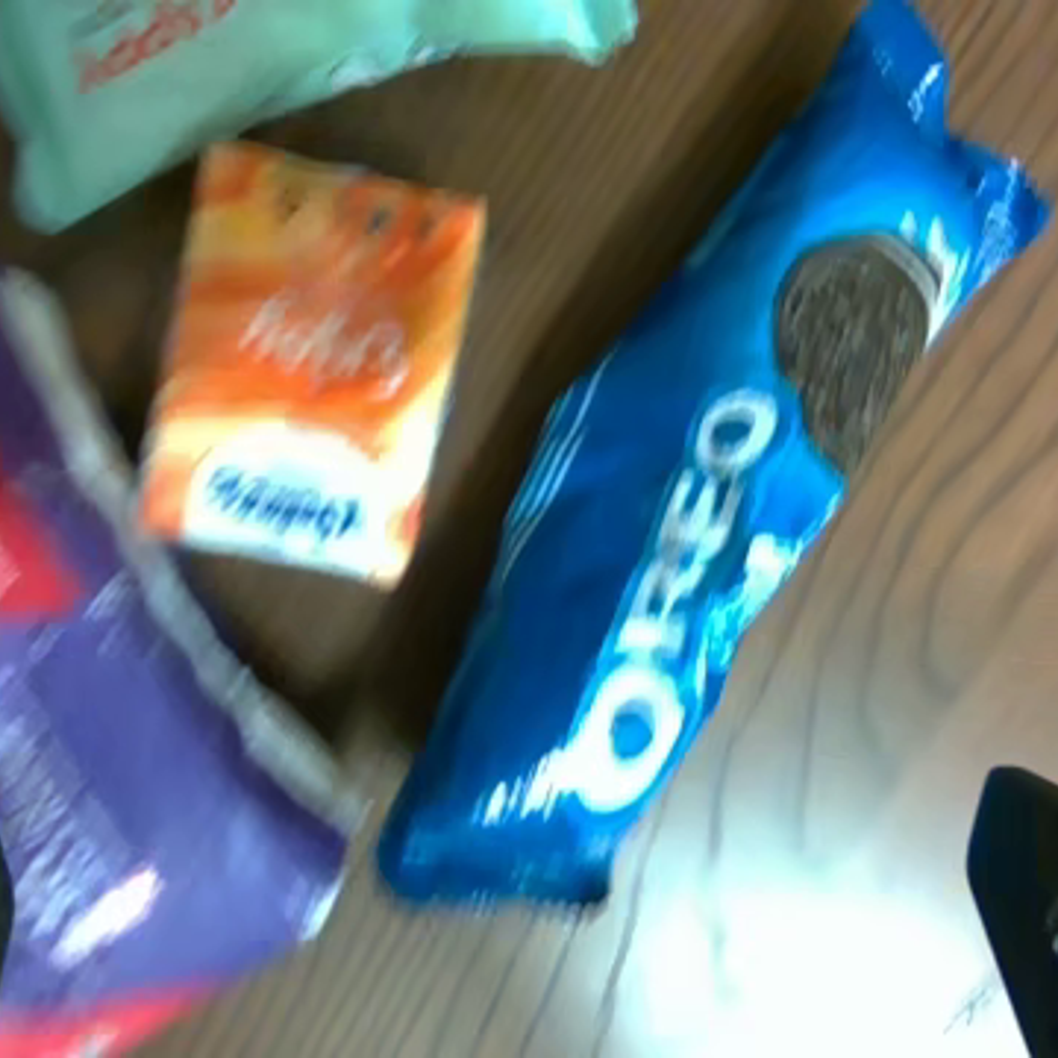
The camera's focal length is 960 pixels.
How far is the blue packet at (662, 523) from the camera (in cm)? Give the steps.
Actual span ≈ 18.5 cm
Endpoints: (418, 897), (944, 93)
Apparent span = sqrt((944 - 418)^2 + (897 - 93)^2) = 961 px
Distance from the camera = focal length * actual span / apparent span = 960 * 18.5 / 961 = 18.5 cm
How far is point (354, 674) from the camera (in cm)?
20.8
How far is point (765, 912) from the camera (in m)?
0.218
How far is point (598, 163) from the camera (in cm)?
20.0
